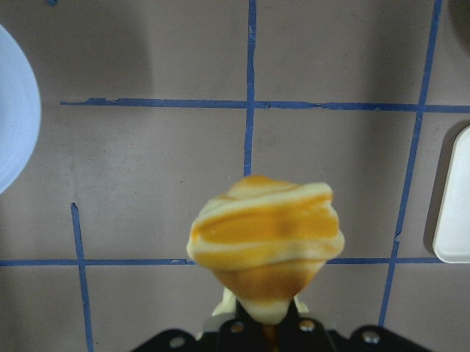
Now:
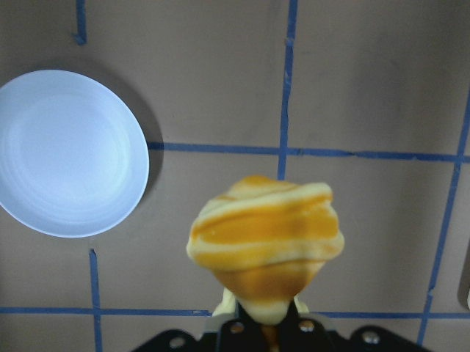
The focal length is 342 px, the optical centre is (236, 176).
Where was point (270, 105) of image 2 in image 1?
[236, 59]
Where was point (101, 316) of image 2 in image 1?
[86, 266]
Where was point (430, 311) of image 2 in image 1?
[397, 256]
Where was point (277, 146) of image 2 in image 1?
[245, 99]
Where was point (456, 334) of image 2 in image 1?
[422, 279]
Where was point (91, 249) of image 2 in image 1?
[72, 203]
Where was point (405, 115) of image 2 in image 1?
[367, 66]
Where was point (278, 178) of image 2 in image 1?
[247, 131]
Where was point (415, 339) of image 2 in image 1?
[383, 284]
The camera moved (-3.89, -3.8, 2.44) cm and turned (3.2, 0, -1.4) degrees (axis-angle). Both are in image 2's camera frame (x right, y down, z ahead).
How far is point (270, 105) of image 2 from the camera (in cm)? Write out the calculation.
Same point in image 1: (236, 59)
Lens distortion: small
Corrected for the turn = (236, 59) rotated by (-3.2, 0, 1.4) degrees = (239, 80)
Parallax in x = 239 - 270 = -31 px
Pixels from centre = 239 - 236 = 3 px
Depth = (focal length · move right - pixels from centre · move ahead) / parallax = (342 · (-3.89) - 3 · 2.44) / (-31) = (-1330.38 - 7.32) / (-31) = -1337.7 / (-31) = 43.2 cm
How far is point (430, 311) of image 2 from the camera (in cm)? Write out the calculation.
Same point in image 1: (397, 256)
Lens distortion: small
Corrected for the turn = (397, 256) rotated by (-3.2, 0, 1.4) degrees = (397, 280)
Parallax in x = 397 - 430 = -33 px
Pixels from centre = 397 - 236 = 161 px
Depth = (focal length · move right - pixels from centre · move ahead) / parallax = (342 · (-3.89) - 161 · 2.44) / (-33) = (-1330.38 - 392.84) / (-33) = -1723.22 / (-33) = 52.2 cm
